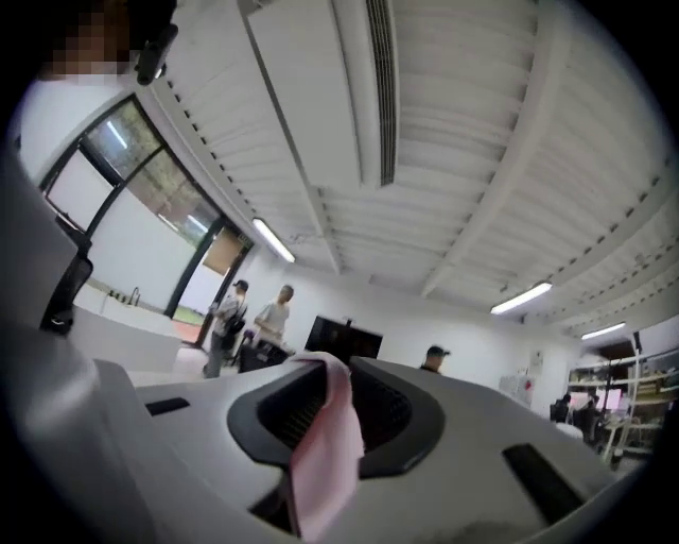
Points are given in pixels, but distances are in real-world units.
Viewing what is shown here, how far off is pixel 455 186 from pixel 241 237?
154.95 inches

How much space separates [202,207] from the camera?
8.055 ft

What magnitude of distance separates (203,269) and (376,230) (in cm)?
344.3

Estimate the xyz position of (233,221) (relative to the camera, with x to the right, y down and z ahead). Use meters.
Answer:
(-2.254, -1.089, 2.887)

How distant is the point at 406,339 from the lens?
283.8 cm

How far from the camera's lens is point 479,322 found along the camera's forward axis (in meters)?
2.634

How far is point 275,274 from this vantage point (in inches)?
152.18

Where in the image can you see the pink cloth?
(317,447)

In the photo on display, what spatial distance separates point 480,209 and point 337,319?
292.6 centimetres

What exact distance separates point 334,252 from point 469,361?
3365 millimetres

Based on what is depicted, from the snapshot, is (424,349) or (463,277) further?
(424,349)

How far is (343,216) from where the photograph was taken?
2111mm

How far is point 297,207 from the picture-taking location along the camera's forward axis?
7.396 ft

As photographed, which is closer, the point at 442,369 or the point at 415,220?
the point at 415,220

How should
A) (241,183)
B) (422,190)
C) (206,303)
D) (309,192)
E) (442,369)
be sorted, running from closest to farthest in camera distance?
(422,190) → (309,192) → (241,183) → (442,369) → (206,303)

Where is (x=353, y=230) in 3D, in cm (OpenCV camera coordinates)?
(17.0, -64.4, 230.7)

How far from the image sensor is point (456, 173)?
1059 millimetres

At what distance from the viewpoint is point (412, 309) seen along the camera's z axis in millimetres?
3053
